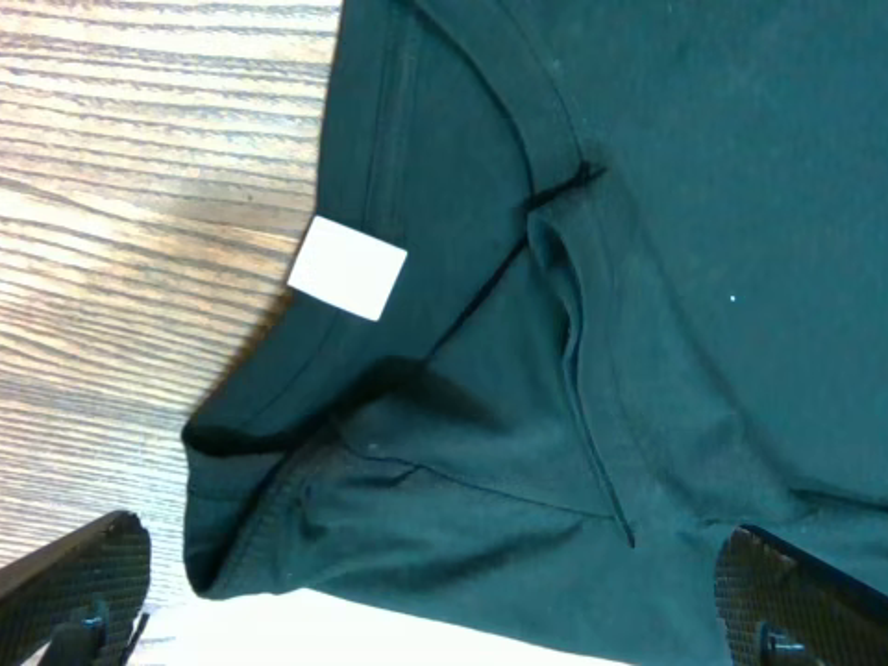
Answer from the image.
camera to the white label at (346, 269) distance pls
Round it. approximately 9 inches
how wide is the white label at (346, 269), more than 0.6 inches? yes
